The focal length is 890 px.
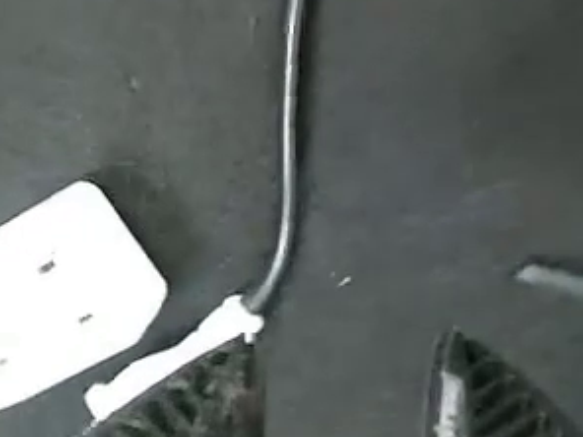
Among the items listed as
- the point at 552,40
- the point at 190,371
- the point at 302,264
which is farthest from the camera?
the point at 302,264

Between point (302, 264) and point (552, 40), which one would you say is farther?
point (302, 264)

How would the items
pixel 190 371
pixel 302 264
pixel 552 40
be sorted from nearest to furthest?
pixel 190 371
pixel 552 40
pixel 302 264

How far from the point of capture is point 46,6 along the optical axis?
0.552 ft

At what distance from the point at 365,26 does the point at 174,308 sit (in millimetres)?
71

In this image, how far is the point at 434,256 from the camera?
179 millimetres

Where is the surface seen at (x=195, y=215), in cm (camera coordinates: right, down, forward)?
(-1.9, -0.1, 18.1)

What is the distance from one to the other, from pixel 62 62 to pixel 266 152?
0.138 ft

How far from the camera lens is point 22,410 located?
203 mm

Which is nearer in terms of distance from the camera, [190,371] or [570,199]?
[190,371]

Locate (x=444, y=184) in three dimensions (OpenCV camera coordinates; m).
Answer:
(0.030, -0.007, 0.173)

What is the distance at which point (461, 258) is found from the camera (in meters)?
0.178

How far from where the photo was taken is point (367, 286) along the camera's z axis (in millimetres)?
183

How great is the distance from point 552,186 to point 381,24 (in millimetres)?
45

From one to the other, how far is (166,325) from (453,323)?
61mm

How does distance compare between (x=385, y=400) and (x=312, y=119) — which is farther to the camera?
(x=385, y=400)

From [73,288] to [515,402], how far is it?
0.333ft

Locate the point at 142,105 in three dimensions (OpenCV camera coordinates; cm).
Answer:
(-2.8, -2.2, 17.3)

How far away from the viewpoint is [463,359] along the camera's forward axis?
126mm

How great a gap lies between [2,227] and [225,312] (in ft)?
0.159

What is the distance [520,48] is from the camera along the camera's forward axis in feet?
0.530

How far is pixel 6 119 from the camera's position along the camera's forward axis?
17.7cm

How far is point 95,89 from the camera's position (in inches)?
6.80
